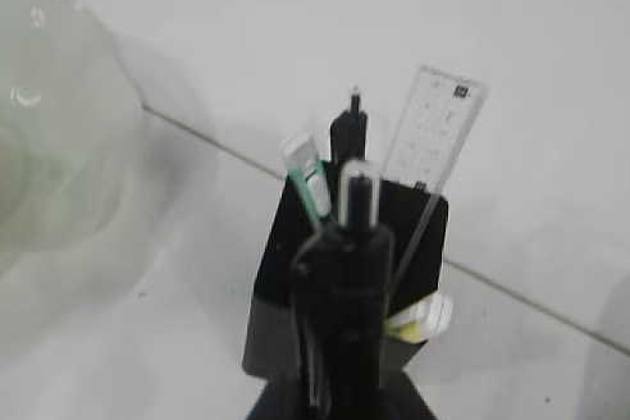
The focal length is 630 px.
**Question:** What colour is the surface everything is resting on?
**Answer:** White

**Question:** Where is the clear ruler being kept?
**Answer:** The ruler is standing in a black holder.

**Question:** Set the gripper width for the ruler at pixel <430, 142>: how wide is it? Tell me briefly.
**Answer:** The width of the ruler at pixel <430, 142> is 2.9 centimetres.

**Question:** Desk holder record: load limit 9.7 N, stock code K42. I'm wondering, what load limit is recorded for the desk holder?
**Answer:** 9.7 N

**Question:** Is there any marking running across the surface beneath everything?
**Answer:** Yes, a thin dark line runs diagonally across it.

